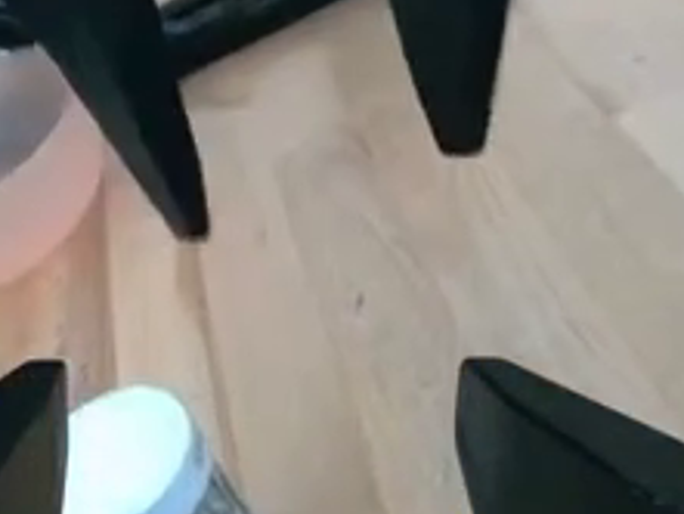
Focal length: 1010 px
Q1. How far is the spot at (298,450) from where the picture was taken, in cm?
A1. 36.9 cm.

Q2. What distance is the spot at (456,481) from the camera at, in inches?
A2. 13.3 in.

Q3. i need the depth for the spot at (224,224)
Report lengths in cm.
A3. 48.5 cm.

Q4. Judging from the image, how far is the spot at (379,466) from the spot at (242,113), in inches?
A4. 10.4 in.

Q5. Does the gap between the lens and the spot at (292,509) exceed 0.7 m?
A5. No.

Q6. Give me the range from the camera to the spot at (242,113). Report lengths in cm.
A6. 55.7 cm.

